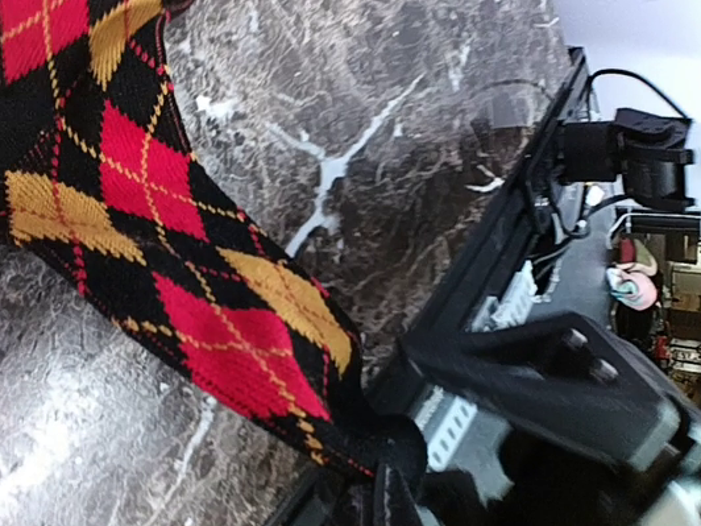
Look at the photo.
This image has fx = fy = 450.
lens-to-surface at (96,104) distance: 13.1cm.
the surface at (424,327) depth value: 29.1cm.
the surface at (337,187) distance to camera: 22.7cm.
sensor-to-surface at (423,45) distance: 26.7cm.
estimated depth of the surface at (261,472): 20.6cm.
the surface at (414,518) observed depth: 7.1cm.
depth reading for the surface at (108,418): 15.2cm.
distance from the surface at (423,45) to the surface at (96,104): 20.9cm.
